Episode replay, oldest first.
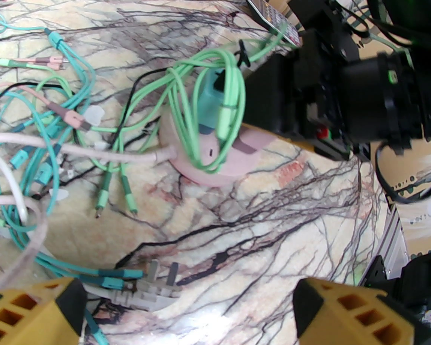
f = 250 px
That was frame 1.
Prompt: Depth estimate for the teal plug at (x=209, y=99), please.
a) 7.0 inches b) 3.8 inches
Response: a

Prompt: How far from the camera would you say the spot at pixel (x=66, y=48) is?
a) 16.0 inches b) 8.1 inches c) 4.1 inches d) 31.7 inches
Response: b

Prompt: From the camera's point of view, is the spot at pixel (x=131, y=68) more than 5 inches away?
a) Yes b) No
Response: a

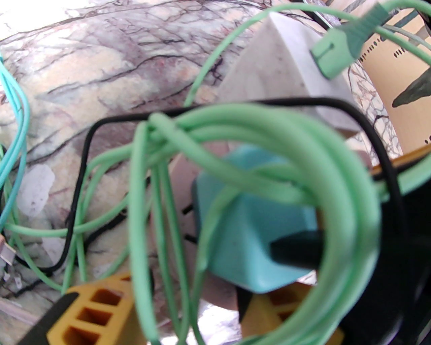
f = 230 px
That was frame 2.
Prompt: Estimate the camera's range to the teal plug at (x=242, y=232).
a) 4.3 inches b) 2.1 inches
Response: b

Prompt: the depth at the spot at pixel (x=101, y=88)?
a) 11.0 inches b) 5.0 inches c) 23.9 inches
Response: b

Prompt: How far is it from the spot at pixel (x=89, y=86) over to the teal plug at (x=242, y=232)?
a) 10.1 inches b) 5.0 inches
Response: b

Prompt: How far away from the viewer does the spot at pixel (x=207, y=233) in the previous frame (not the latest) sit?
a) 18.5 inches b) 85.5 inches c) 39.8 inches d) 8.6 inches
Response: d

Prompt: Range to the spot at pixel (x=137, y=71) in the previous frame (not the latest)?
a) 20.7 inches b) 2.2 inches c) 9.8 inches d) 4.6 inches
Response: c

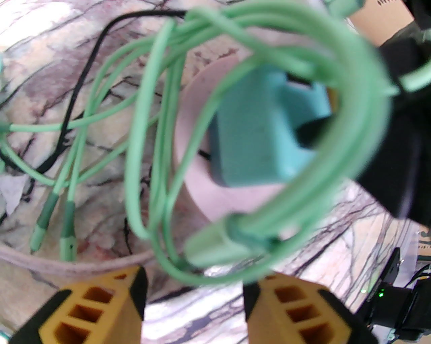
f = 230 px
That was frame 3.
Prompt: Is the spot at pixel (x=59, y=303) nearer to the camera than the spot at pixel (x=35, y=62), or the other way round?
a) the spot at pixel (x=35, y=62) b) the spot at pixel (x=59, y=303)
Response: b

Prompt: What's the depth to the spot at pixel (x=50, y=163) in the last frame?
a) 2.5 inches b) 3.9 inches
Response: b

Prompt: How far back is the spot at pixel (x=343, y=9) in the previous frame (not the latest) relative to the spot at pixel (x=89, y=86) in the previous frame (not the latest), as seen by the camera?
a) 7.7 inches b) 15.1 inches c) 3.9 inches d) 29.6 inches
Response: a

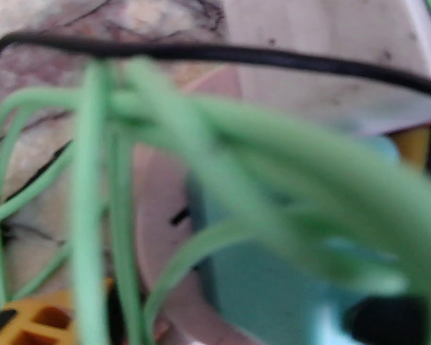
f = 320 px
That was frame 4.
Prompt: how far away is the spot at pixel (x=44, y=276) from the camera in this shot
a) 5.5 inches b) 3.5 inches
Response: b

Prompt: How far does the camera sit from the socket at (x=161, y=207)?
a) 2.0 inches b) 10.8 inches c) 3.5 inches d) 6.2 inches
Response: c

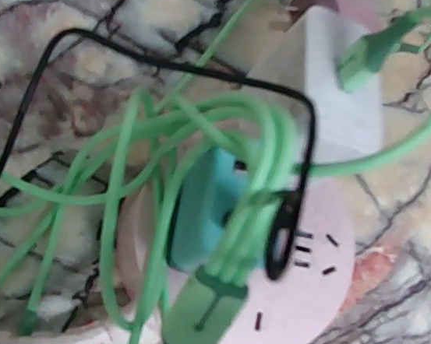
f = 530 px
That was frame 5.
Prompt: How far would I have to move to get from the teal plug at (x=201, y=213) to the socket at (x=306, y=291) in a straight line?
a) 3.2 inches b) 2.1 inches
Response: a

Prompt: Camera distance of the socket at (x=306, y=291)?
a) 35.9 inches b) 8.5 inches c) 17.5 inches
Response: b

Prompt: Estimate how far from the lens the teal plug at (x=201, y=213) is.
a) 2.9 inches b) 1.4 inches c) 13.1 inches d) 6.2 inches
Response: d

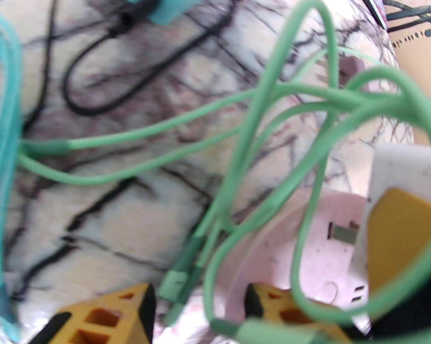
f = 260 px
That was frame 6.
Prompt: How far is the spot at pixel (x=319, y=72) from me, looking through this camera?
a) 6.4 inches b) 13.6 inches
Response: a

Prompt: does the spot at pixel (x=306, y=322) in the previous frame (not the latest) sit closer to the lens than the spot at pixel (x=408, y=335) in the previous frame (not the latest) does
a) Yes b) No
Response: a

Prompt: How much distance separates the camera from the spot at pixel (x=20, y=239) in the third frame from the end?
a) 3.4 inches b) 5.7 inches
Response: a

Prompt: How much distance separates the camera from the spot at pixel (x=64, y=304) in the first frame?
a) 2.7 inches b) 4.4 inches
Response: a

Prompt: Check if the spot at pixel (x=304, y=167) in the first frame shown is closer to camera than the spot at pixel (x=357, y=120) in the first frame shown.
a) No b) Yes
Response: a

